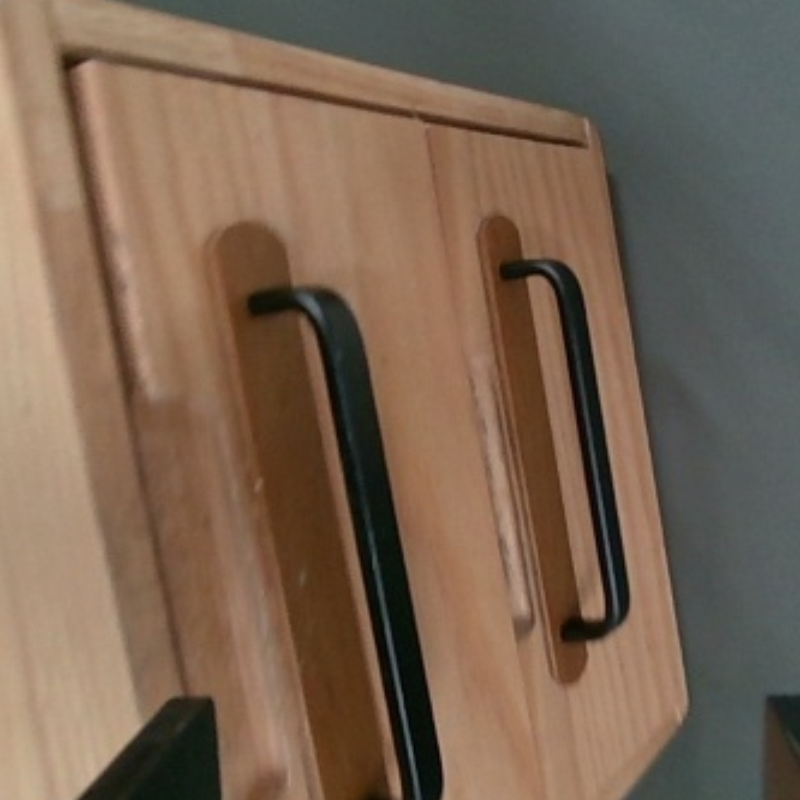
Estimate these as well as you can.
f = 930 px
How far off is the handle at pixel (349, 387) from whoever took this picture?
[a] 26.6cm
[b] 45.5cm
a
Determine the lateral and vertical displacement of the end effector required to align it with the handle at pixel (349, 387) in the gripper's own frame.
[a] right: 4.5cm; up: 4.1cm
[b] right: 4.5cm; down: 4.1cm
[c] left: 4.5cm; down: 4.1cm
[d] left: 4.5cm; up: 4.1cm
d
